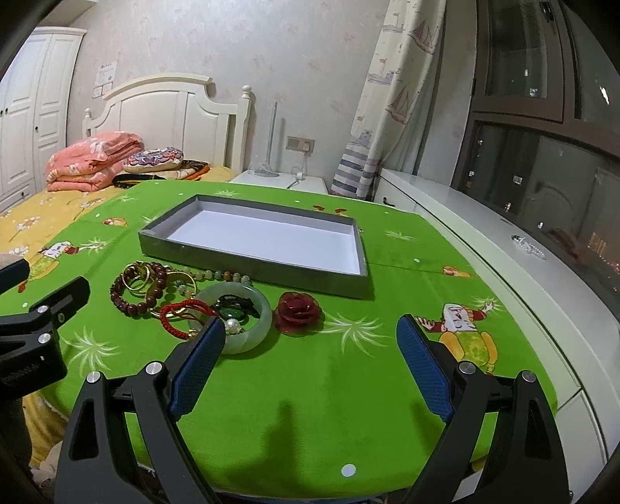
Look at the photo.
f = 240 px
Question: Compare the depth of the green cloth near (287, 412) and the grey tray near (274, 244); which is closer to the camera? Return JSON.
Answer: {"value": "green cloth"}

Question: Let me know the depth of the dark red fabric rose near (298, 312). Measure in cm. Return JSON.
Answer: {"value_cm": 21.4}

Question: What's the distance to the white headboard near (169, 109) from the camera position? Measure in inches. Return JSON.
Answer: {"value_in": 46.4}

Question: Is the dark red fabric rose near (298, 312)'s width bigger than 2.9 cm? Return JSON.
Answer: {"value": true}

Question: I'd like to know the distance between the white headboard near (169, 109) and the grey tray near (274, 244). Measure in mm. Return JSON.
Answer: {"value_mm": 1570}

